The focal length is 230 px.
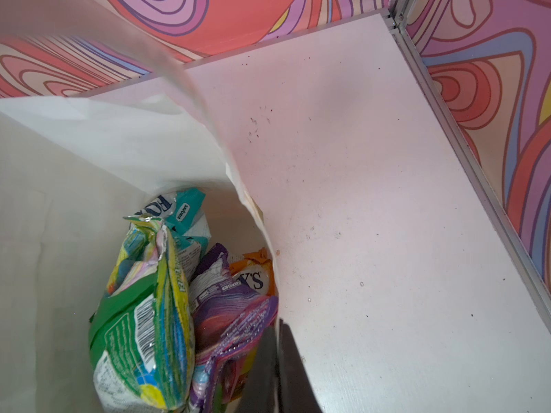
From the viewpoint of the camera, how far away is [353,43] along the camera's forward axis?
1.490 feet

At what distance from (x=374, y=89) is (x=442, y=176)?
0.185m

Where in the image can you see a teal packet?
(185, 211)

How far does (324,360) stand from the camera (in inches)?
12.18

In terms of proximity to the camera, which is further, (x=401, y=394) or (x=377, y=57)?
(x=377, y=57)

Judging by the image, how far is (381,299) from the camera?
1.067 ft

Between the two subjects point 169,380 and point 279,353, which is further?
point 169,380

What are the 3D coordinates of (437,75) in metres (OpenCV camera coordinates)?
(0.320, -0.243, 0.459)

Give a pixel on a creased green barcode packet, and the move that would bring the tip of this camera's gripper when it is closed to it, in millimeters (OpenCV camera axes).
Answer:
(142,322), offset (-82, 18, 50)

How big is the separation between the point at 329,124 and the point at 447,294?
0.299m

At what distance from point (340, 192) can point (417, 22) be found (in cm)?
40.1

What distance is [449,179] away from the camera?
0.365 meters

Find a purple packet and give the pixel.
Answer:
[228, 310]

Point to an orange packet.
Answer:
[252, 275]

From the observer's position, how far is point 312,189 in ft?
1.236

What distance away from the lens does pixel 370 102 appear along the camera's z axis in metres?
0.415

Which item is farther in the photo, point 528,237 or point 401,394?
point 528,237

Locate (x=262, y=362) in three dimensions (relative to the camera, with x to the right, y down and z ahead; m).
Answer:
(-0.004, 0.045, 0.072)

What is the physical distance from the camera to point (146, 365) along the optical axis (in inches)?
5.40

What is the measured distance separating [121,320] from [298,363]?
133mm

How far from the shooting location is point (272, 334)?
85 millimetres
